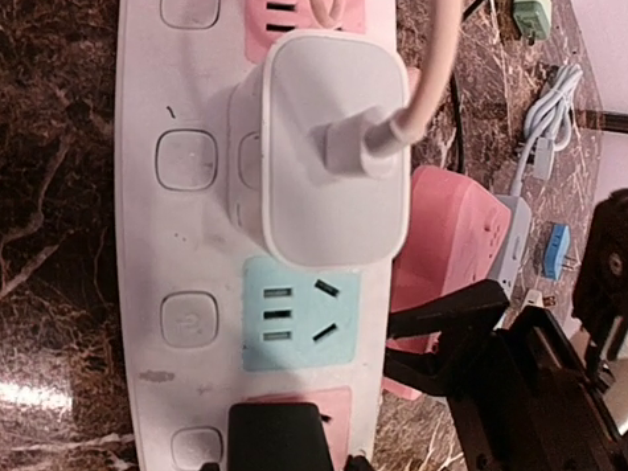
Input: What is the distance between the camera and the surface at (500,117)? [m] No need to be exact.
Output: 0.34 metres
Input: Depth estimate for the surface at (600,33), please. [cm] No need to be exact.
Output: 56 centimetres
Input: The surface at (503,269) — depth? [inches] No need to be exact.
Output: 13 inches
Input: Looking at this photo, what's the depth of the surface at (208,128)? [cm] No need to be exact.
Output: 11 centimetres
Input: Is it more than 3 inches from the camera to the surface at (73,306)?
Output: yes
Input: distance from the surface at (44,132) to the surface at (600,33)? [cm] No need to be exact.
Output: 75 centimetres
